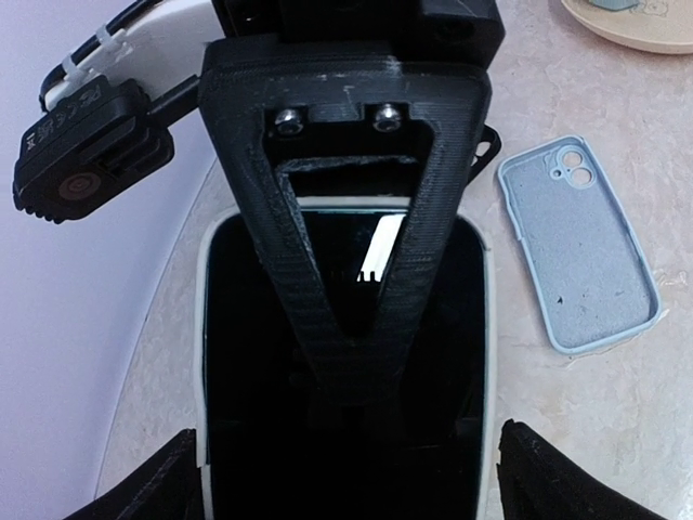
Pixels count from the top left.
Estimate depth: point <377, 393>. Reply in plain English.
In this image, the depth of point <377, 393> is roughly 85 mm.
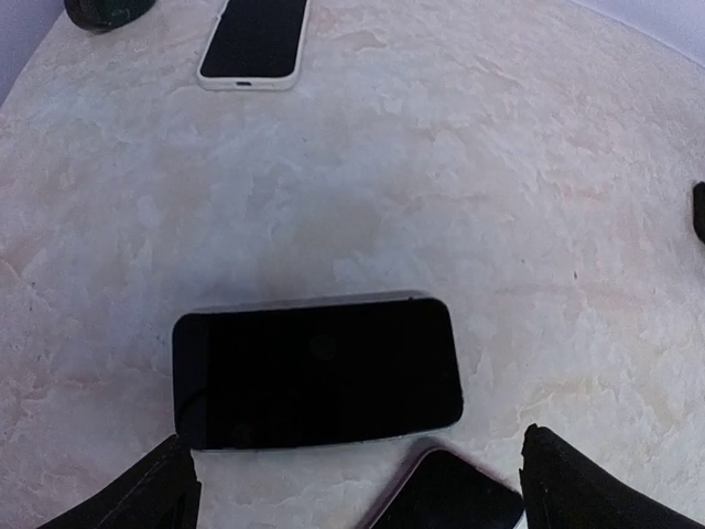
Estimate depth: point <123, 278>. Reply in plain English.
In this image, the depth of point <123, 278> is roughly 197 mm.
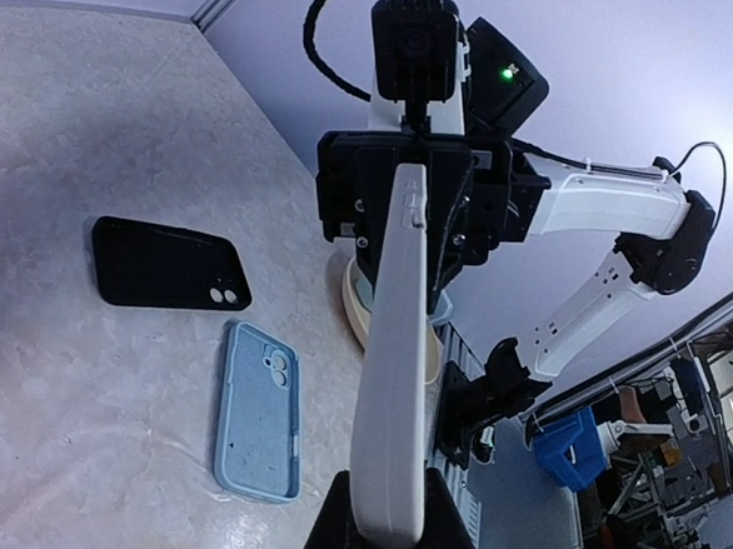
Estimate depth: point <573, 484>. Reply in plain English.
In this image, the depth of point <573, 484> is roughly 800 mm.
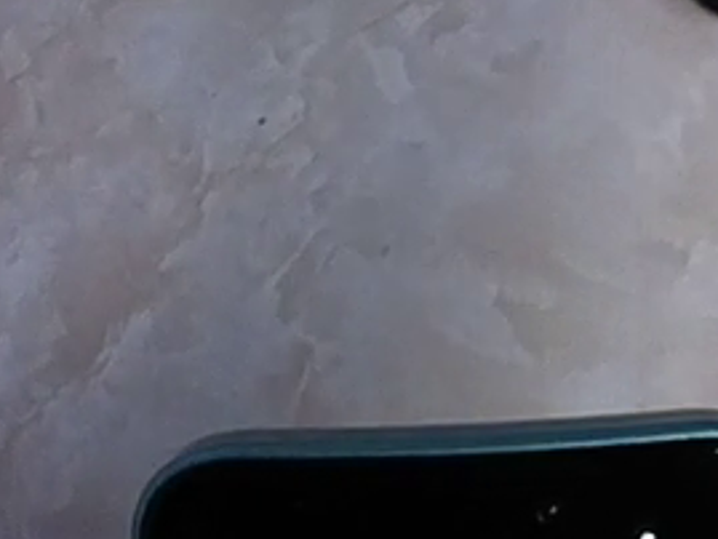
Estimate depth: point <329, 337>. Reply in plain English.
In this image, the depth of point <329, 337> is roughly 185 mm.
